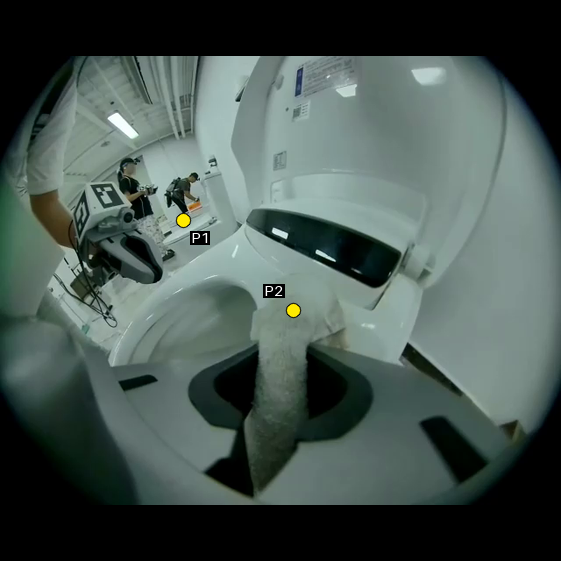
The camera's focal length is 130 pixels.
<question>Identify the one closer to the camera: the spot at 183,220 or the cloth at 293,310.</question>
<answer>cloth at 293,310</answer>
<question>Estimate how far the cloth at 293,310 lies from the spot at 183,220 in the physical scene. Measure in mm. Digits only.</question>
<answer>1670</answer>
